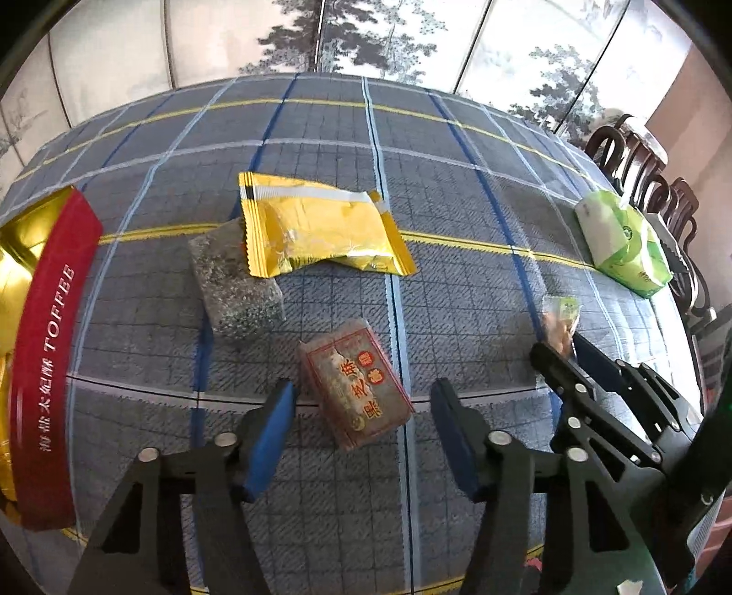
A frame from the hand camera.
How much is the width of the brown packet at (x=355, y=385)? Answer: about 3.6 cm
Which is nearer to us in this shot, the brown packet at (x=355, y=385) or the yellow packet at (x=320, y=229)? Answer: the brown packet
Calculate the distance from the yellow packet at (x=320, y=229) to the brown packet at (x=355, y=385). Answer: about 8.2 cm
